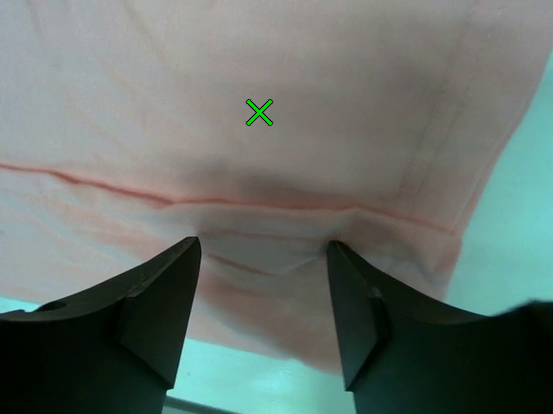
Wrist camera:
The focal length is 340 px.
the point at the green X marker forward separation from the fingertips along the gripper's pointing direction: 2.8 centimetres.
